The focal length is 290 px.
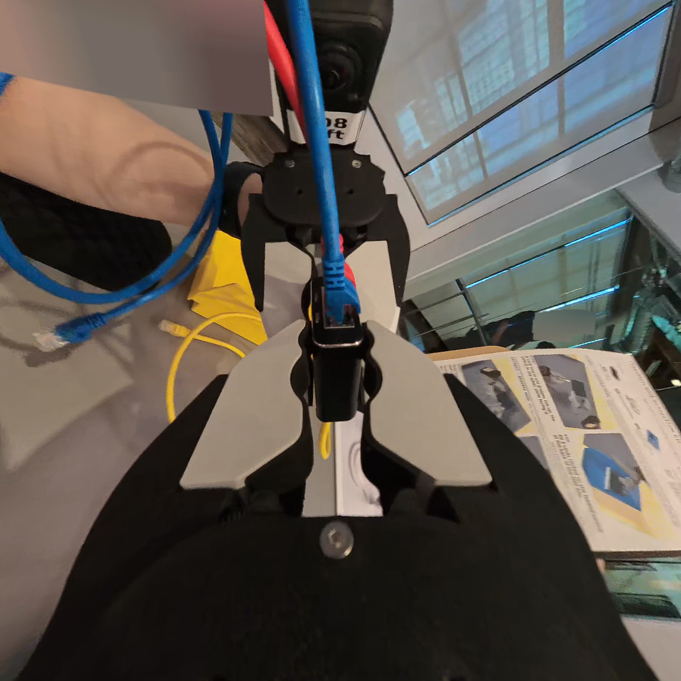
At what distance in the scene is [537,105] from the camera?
8.171ft

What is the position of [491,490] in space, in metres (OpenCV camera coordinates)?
(0.033, 0.032, 0.062)

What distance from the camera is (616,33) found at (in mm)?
2119

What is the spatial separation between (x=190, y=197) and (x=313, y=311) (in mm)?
207

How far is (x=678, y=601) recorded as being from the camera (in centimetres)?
241.6

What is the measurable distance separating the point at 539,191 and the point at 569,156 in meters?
0.345

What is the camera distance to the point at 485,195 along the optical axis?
3.129m

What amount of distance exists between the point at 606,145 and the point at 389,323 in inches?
157.23

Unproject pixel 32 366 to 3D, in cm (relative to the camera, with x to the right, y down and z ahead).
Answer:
(-25.6, 2.1, 23.8)

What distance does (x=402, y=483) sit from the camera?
0.068 metres

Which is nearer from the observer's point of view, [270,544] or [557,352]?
[270,544]

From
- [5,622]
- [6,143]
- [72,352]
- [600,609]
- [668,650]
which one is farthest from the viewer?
[668,650]

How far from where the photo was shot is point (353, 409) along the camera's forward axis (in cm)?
13.8

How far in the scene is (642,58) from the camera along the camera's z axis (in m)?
2.241

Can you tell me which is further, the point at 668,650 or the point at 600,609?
the point at 668,650

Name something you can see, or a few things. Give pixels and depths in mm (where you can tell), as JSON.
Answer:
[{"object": "blue plug", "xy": [337, 294], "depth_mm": 114}, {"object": "printed sheet", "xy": [575, 442], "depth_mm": 414}, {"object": "blue cord", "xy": [114, 294]}, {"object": "yellow bin", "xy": [225, 280]}, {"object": "thin yellow cord", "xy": [179, 350]}, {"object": "worktop", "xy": [73, 405], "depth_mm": 252}]

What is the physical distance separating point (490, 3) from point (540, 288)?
3665 millimetres

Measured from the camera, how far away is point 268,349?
107 mm
